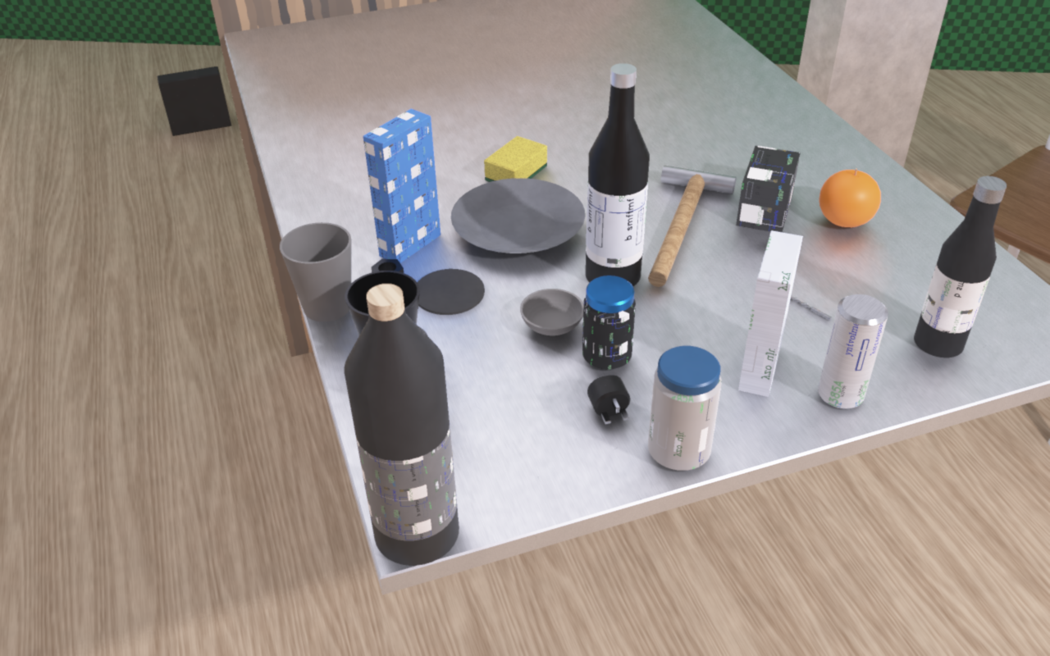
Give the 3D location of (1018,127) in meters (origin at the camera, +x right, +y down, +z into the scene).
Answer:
(1.677, -0.682, 3.377)

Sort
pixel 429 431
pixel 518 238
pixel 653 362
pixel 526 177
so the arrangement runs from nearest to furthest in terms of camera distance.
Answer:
pixel 429 431
pixel 653 362
pixel 518 238
pixel 526 177

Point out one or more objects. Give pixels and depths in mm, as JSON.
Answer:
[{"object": "plate", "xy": [518, 216], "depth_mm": 1463}, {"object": "jar", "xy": [684, 407], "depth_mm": 1017}]

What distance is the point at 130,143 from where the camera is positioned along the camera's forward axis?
3.39m

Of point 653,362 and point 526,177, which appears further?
point 526,177

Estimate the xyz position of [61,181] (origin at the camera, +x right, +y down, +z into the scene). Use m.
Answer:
(-1.495, -0.473, 3.209)

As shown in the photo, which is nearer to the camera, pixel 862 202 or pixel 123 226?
pixel 862 202

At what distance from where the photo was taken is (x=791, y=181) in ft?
4.58

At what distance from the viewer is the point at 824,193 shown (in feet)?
4.62

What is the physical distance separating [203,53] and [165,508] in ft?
7.70

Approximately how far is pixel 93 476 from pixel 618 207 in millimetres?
1557

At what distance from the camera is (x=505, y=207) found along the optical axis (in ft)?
4.86

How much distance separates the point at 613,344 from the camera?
117.8cm

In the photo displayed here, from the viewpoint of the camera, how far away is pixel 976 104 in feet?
11.50

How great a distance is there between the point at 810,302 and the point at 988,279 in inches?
8.80

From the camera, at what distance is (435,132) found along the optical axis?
5.464 feet

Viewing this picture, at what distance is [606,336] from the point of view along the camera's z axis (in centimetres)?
117.0

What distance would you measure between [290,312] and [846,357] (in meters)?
1.65
